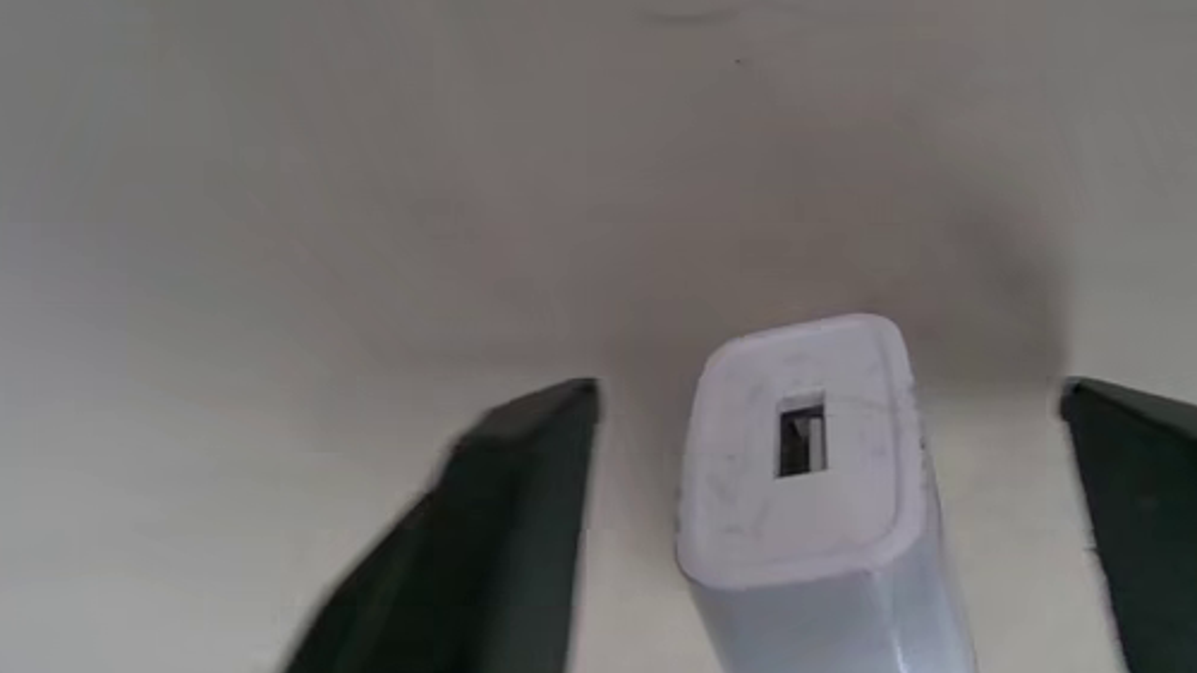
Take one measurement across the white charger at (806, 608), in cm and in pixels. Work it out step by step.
True size ≈ 2.2 cm
Edges: (707, 630), (950, 578)
Apparent size = √((950 − 707)² + (630 − 578)²) = 249 px
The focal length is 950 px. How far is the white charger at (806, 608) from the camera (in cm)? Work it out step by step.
Depth = focal length × true size / apparent size = 950 × 2.2 / 249 = 8.4 cm
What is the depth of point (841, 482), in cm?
8.5
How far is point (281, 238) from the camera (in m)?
0.099
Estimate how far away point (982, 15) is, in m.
0.083
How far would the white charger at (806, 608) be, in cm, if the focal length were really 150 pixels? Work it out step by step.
Depth = focal length × true size / apparent size = 150 × 2.2 / 249 = 1.3 cm
